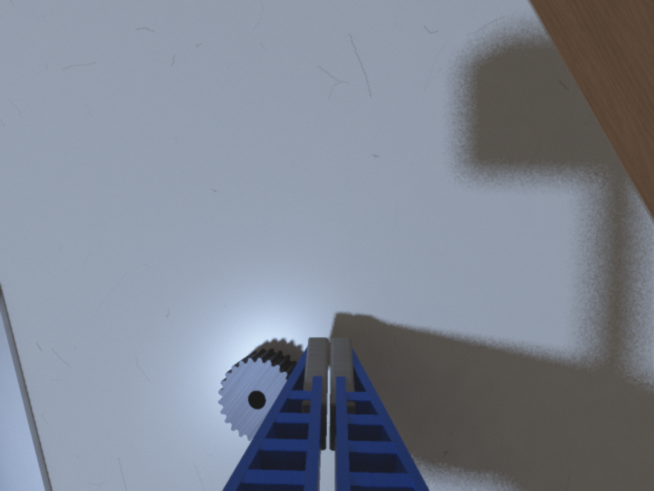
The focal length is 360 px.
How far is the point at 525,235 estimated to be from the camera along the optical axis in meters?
0.128

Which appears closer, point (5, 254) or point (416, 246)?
point (416, 246)

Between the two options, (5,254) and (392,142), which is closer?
(392,142)

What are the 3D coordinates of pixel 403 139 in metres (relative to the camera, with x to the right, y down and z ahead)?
(0.029, -0.040, 0.137)

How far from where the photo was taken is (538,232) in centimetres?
12.8

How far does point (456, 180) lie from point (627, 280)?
65mm

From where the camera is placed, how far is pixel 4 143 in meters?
0.167

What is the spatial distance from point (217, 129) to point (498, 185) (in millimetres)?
111

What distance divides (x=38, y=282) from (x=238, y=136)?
0.111 m

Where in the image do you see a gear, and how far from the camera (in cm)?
(248, 379), 12.9 cm

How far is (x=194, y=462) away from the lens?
14.6cm

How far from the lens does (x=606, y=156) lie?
0.410ft

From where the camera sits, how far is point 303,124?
14.3cm

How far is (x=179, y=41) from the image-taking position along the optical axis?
0.153 meters

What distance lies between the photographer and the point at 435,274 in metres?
0.133

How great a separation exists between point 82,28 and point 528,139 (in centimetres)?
19.2

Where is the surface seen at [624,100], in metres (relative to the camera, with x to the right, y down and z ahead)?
(0.637, -0.310, 0.778)

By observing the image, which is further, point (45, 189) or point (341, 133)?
point (45, 189)
